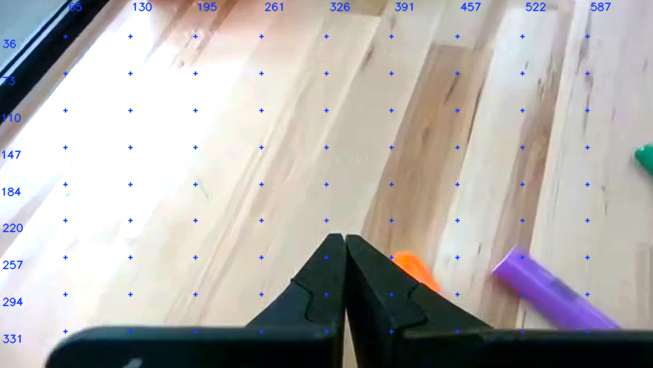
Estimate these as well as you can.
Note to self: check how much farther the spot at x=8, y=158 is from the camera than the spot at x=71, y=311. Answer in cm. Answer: By about 6.6 centimetres.
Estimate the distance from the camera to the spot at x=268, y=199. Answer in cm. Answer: The camera is 23.1 centimetres from the spot at x=268, y=199.
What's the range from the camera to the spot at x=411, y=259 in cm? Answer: 19.7 centimetres.
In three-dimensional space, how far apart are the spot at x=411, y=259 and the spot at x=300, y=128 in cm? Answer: They're about 11.5 centimetres apart.
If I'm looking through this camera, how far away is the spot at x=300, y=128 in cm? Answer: Depth: 25.4 centimetres.
